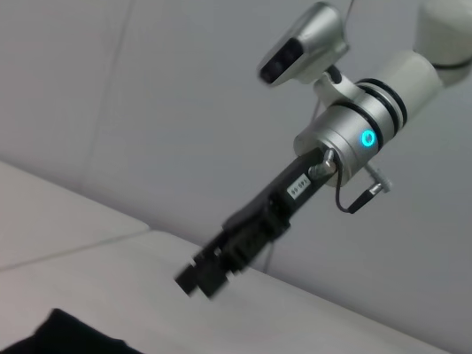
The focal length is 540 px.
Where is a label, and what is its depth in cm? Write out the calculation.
Location: (300, 184)
Opposite edges: (290, 194), (308, 178)
Apparent size = sqrt((308 - 290)^2 + (194 - 178)^2) = 24 px
Physical size ≈ 2.2 cm
Depth = focal length * physical size / apparent size = 540 * 2.2 / 24 = 49.5 cm
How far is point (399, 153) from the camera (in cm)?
81.9
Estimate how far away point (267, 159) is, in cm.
88.0
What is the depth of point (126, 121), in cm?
96.4
